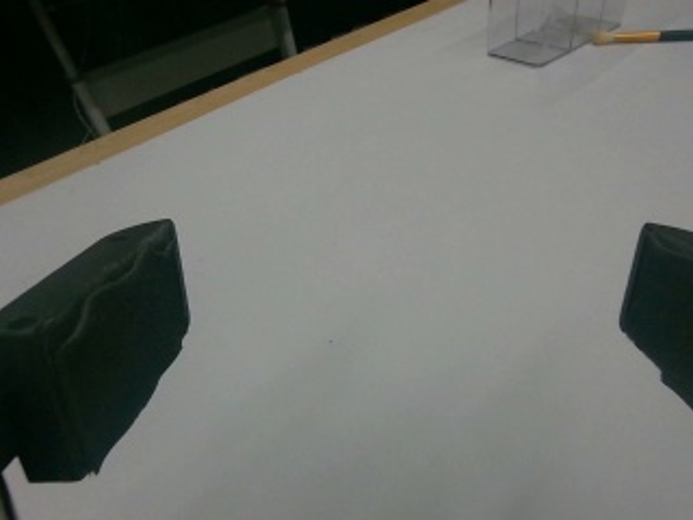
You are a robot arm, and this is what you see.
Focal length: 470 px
(1) How far off is point (x=397, y=269) from whoever took this picture?
Solution: 241 millimeters.
(2) If I'm looking through this camera, how far away is point (x=425, y=105)?
Solution: 374 millimeters.
(3) Length of the straight line joining point (x=689, y=362) and point (x=403, y=35)?
Solution: 513 millimeters.
(4) Pick the nearer of point (x=226, y=209) and point (x=213, y=287).
Solution: Point (x=213, y=287).
(5) Estimate how far from the lens point (x=59, y=297) is.
Solution: 67 millimeters.
(6) In this picture, how far from the camera is point (x=403, y=35)?
Solution: 514 millimeters.
(7) If I'm looking through this camera, how far away is point (x=689, y=362)?
Solution: 74 millimeters.
(8) How much distance lies between point (x=59, y=297) and point (x=425, y=105), point to point?
Solution: 350 millimeters.
